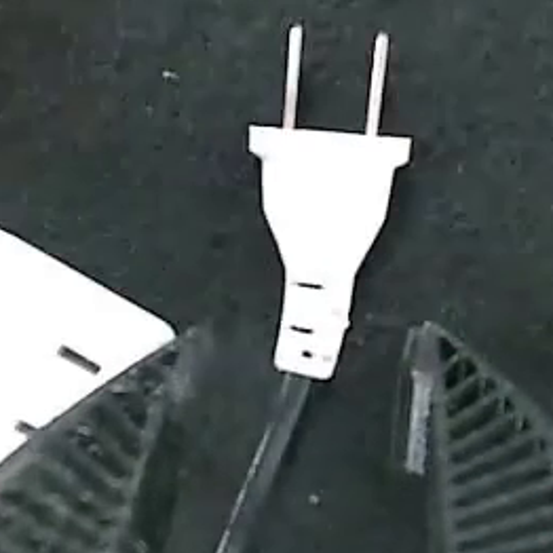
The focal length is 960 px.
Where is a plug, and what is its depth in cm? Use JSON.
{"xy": [330, 199], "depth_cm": 14.6}
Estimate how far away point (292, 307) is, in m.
0.147
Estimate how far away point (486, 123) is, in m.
0.152
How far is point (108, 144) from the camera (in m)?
0.152
